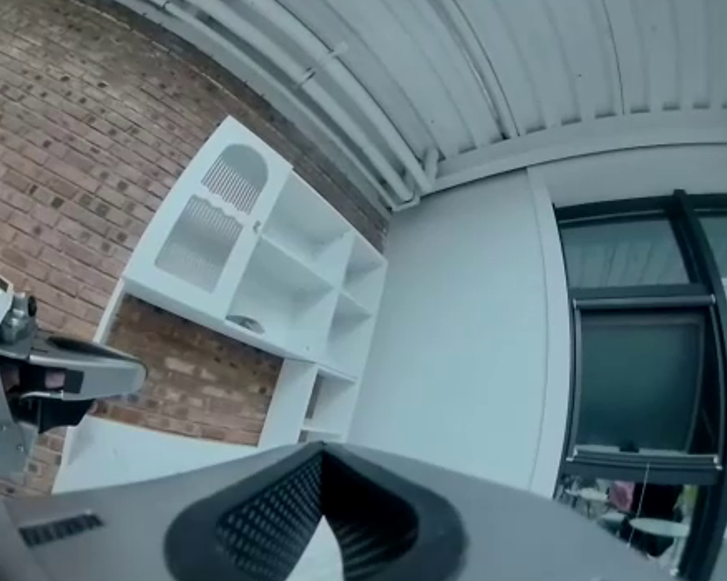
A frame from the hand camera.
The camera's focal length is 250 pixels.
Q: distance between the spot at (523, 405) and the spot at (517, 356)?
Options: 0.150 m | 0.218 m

0.218 m

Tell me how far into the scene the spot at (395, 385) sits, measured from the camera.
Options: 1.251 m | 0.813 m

1.251 m

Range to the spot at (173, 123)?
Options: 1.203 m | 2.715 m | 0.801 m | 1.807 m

0.801 m

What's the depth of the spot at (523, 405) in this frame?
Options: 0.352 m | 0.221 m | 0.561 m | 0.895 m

0.895 m

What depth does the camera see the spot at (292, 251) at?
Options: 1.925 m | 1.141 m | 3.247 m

1.141 m

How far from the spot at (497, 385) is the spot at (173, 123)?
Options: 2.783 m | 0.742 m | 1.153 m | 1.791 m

1.791 m

